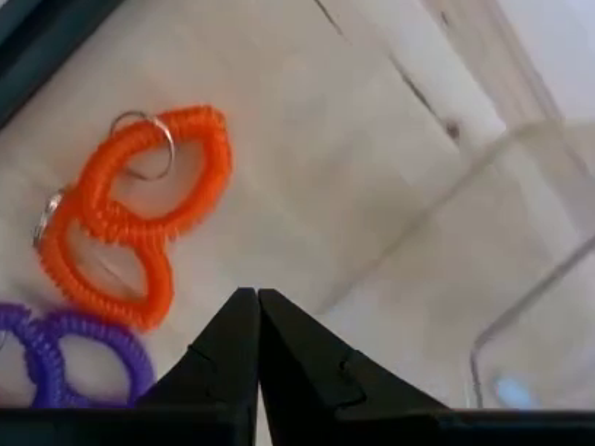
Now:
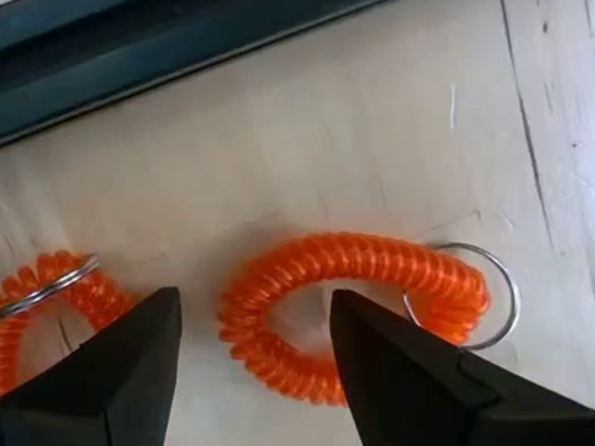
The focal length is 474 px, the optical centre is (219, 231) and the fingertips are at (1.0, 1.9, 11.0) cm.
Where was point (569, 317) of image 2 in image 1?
[387, 91]
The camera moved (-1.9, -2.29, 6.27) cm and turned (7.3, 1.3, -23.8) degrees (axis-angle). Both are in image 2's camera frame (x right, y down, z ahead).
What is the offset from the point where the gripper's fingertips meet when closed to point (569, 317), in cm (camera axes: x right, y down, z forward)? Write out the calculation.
Same point in image 1: (387, 91)
Lens distortion: small
Without the rotation = (387, 91) rotated by (-7.3, -1.3, 23.8) degrees = (401, 228)
Disparity in x = 401 − 569 = -168 px
Pixels from centre = 401 − 219 = 182 px
Depth = (focal length × move right − pixels from centre × move ahead) / disparity = (474 × (-1.9) − 182 × 6.27) / (-168) = (-900.6 − 1141.14) / (-168) = -2041.74 / (-168) = 12.2 cm
Right of the camera ≈ 9.2 cm
Down from the camera ≈ 2.2 cm
Offset = (right, down, depth) − fingertips = (9.2, 2.2, 12.2) − (1.0, 1.9, 11.0) = (8.2, 0.3, 1.2) cm
If I closed now, would that point be between the fingertips? no
